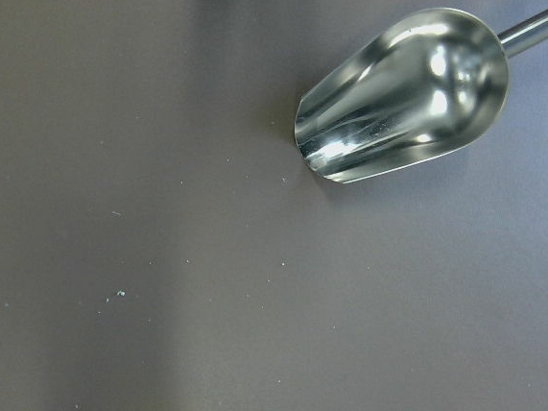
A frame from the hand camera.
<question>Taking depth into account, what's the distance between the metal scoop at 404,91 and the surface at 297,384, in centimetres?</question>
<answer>22.4 centimetres</answer>
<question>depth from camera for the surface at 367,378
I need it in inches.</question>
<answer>13.1 inches</answer>
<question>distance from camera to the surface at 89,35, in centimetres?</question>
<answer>31.3 centimetres</answer>
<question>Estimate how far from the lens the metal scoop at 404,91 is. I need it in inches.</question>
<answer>12.2 inches</answer>
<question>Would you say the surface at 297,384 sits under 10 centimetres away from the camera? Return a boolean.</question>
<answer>false</answer>
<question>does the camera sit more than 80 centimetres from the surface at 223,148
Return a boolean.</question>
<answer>false</answer>
